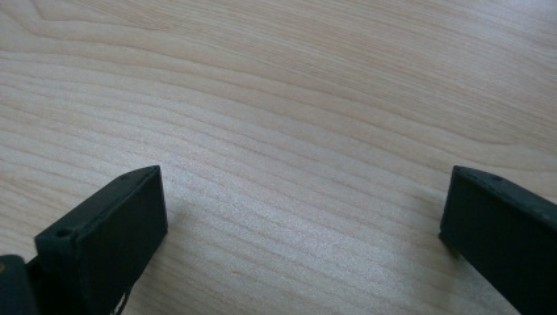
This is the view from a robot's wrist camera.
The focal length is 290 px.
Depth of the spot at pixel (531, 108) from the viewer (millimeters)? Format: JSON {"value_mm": 118}
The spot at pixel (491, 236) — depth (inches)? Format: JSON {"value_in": 2.7}
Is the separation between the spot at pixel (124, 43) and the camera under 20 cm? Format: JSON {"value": true}
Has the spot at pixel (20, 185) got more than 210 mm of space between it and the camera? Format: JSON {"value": false}
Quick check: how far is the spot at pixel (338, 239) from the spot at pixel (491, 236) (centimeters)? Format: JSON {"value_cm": 4.2}
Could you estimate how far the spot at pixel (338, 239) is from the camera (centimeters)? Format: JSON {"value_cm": 9.5}
